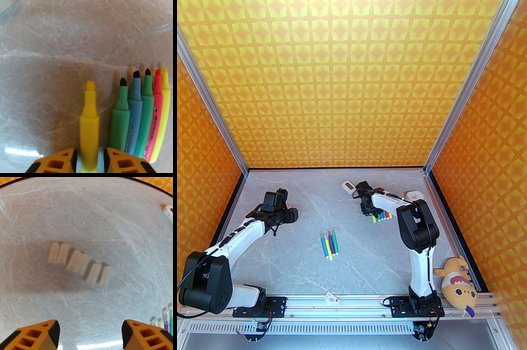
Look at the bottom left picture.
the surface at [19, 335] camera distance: 2.1 in
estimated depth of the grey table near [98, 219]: 9.0 in
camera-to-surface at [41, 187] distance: 9.6 in
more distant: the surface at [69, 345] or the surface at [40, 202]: the surface at [40, 202]
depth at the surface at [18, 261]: 7.5 in
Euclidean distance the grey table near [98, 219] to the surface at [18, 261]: 7.4 in
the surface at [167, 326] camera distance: 7.0 in
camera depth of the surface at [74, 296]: 7.4 in
